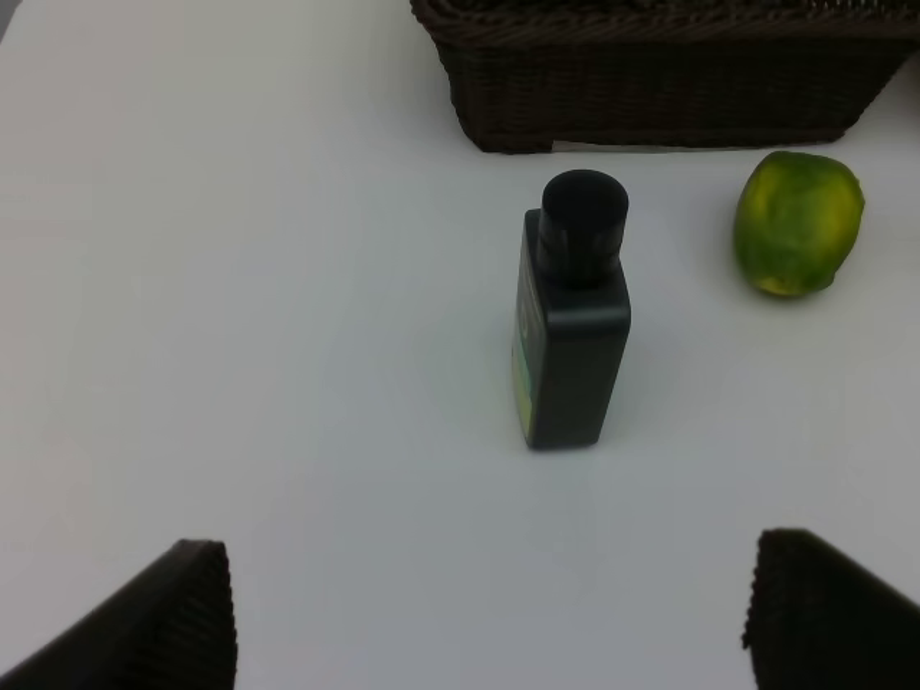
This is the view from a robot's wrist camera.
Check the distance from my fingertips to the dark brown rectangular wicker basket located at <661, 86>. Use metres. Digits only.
0.414
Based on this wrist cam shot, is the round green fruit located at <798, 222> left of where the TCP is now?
No
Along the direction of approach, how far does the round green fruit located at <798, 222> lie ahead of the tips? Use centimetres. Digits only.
32.1
